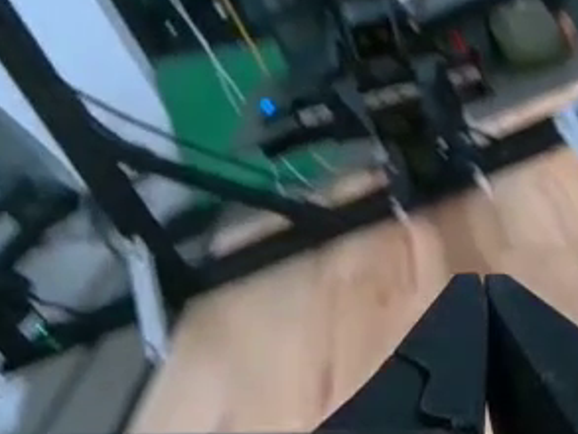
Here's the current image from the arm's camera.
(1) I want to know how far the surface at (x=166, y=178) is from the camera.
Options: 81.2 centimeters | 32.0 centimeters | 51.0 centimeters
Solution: 81.2 centimeters
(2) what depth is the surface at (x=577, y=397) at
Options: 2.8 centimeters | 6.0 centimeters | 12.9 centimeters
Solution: 6.0 centimeters
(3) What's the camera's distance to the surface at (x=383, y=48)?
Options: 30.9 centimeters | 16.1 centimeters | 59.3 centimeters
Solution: 59.3 centimeters
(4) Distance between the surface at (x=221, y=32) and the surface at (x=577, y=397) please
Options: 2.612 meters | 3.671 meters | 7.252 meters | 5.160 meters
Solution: 3.671 meters
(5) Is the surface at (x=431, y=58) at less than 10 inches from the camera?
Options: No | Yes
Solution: No
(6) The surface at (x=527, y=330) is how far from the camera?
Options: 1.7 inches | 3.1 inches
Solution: 3.1 inches
